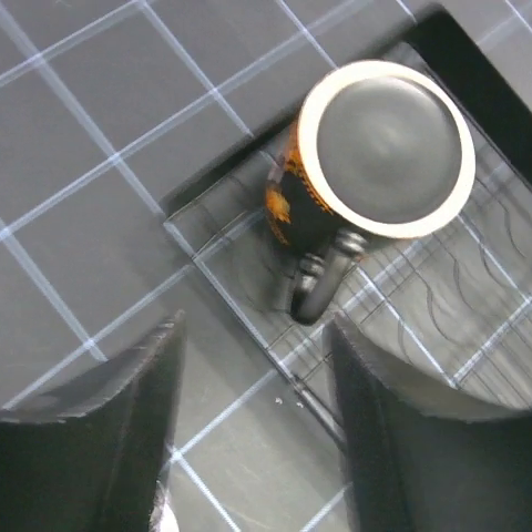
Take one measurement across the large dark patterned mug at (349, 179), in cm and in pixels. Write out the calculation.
Real size ≈ 8.5 cm
Opposite edges: (300, 113), (394, 238)
Size in the image = √((394 − 300)² + (238 − 113)²) = 156 px
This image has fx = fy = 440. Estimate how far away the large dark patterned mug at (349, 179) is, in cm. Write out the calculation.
Distance = focal length × real size / size in the image = 440 × 8.5 / 156 = 24.0 cm
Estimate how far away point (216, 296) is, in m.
0.35
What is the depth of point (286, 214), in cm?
29.1
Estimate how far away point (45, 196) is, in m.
0.34
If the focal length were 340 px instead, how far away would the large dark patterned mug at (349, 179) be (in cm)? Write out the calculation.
Distance = focal length × real size / size in the image = 340 × 8.5 / 156 = 18.5 cm
